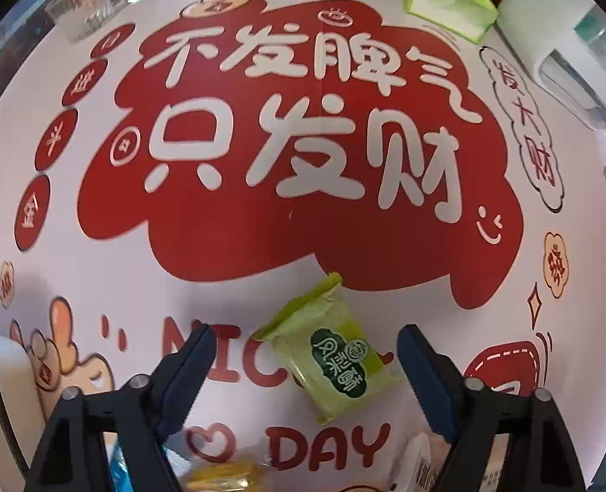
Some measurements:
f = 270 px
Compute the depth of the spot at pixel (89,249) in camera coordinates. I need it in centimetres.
12.5
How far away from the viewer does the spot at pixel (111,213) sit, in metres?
0.130
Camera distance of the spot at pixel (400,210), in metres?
0.142
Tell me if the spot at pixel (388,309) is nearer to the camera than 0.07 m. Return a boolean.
false
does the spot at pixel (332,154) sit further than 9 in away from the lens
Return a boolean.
false
